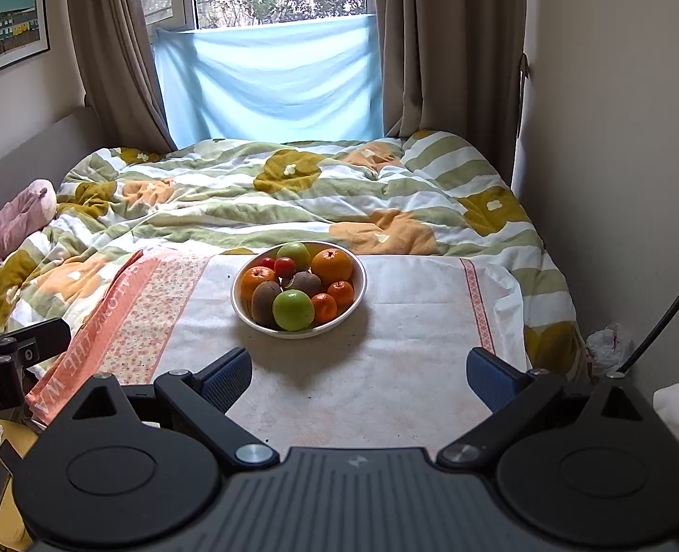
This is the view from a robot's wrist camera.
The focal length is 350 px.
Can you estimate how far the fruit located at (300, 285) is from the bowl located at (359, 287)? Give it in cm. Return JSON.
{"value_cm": 8.6}
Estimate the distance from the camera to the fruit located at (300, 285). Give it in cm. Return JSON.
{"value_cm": 49.5}
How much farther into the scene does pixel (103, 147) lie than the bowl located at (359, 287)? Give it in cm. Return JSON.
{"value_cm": 97.0}
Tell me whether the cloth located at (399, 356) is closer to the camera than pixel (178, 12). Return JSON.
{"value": true}
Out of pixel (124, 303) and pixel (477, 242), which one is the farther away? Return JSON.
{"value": "pixel (477, 242)"}
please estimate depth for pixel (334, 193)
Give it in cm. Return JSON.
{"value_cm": 107.7}
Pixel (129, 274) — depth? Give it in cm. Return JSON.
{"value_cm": 60.4}
